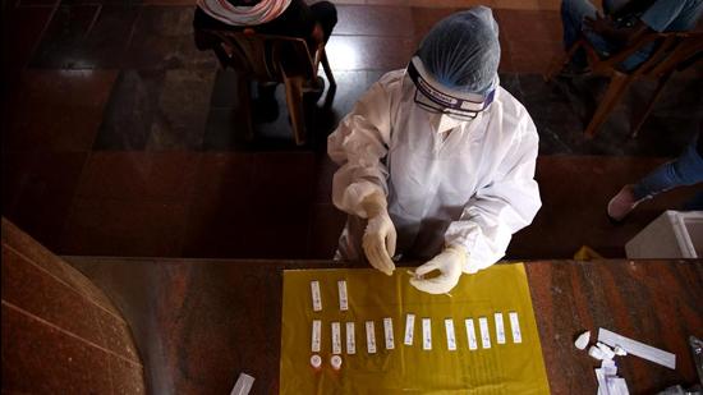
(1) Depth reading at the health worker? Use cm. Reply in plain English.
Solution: About 123.1 cm from the camera.
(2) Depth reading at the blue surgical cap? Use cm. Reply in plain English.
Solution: About 103.4 cm from the camera.
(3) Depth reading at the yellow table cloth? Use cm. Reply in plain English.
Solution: About 116.1 cm from the camera.
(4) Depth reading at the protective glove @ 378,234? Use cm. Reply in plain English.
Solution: About 118.0 cm from the camera.
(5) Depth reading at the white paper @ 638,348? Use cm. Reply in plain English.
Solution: About 117.6 cm from the camera.
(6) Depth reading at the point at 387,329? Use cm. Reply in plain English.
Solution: About 118.9 cm from the camera.
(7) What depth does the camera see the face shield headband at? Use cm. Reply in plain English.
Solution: The face shield headband sits about 107.8 cm away.
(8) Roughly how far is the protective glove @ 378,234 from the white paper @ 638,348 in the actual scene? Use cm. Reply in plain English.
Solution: Estimated: 64.5 cm.
